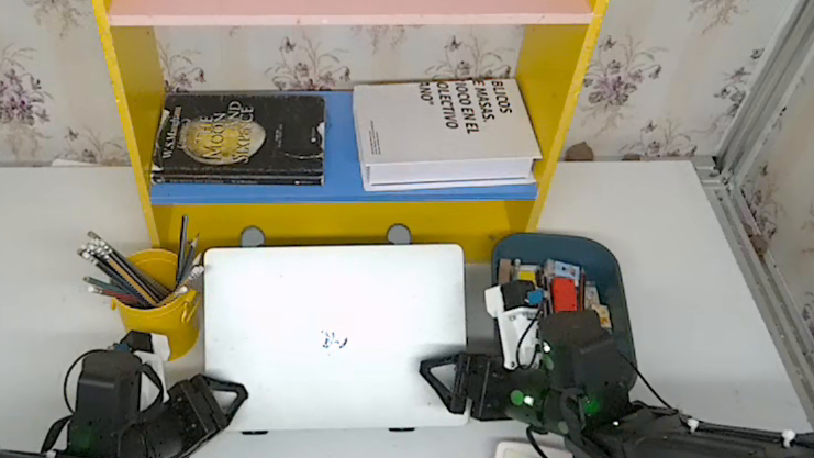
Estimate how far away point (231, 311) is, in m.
1.165
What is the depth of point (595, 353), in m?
0.713
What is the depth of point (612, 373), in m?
0.727
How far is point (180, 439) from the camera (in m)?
0.833
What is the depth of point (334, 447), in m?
0.942
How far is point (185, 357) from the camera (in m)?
1.014
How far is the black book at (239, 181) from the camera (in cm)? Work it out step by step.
Opposite edges: (155, 182), (323, 180)
Actual size ≈ 20.9 cm
Apparent size = √((323 - 155)² + (182 - 180)²) = 168 px
Focal length ≈ 800 px
Distance = focal length · actual size / apparent size = 800 · 20.9 / 168 = 99.5 cm
